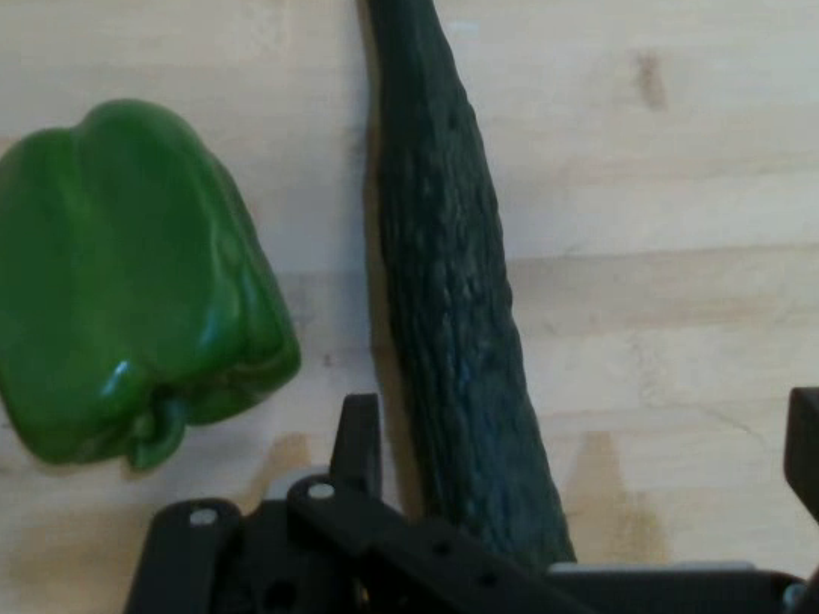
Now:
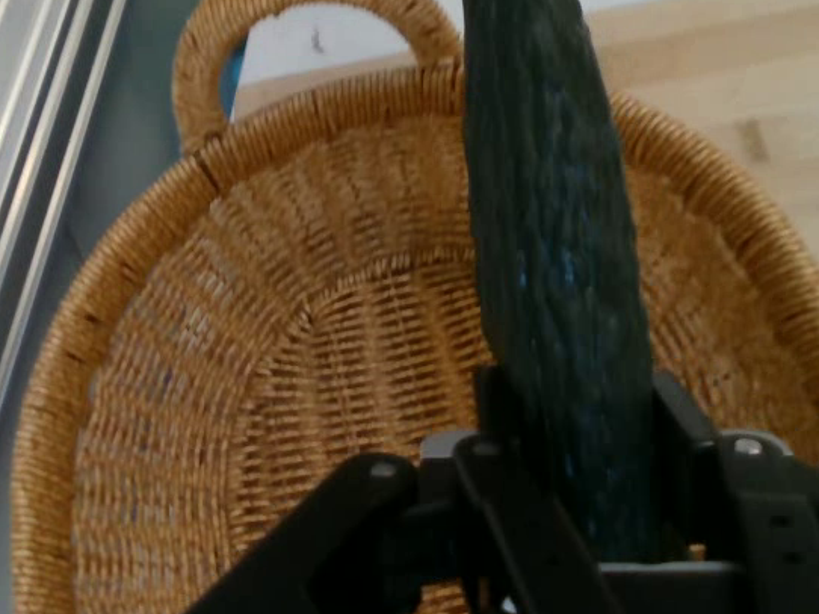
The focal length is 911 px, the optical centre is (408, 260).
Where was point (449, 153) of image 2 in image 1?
out of view
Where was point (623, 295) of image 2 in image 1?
moved
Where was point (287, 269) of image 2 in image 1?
out of view
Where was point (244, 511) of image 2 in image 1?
out of view
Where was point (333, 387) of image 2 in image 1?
out of view
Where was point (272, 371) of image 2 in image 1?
out of view
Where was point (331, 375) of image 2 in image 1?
out of view
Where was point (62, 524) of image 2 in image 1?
out of view
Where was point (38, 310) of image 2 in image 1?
out of view
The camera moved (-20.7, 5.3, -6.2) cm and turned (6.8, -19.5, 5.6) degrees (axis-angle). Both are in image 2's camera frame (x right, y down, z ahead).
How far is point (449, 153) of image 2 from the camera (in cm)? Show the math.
Match in image 1: out of view, so can't triangulate
Estimated depth ≈ 36.7 cm
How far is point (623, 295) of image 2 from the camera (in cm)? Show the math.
Match in image 1: it moved, so can't triangulate
Estimated depth ≈ 15.1 cm
